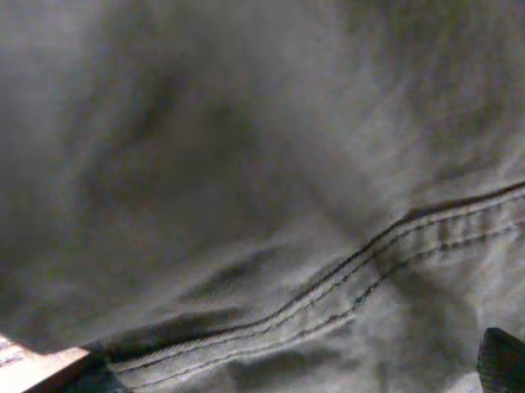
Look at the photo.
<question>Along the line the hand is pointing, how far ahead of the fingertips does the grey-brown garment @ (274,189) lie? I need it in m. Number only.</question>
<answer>0.023</answer>
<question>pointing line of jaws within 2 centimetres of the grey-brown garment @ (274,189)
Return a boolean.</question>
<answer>False</answer>
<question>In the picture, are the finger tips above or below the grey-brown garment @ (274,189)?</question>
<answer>Below</answer>
